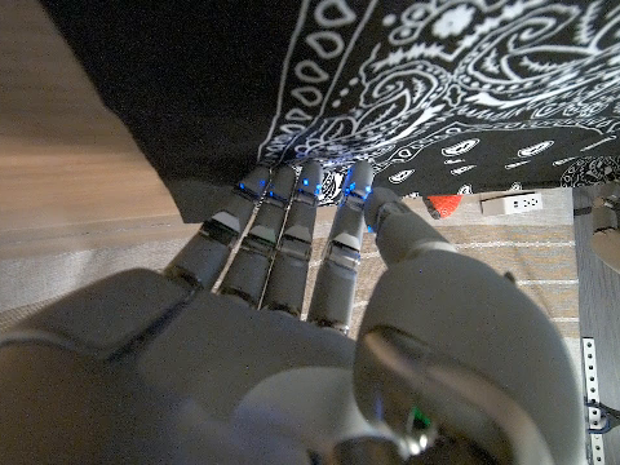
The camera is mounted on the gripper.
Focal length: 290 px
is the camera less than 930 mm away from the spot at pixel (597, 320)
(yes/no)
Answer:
no
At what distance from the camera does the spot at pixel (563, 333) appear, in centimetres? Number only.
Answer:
88.2
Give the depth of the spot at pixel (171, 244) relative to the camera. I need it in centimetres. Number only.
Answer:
62.4
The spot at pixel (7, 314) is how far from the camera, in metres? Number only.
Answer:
0.551
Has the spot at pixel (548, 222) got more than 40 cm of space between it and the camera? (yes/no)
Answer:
yes
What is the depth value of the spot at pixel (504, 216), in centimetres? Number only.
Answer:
86.6
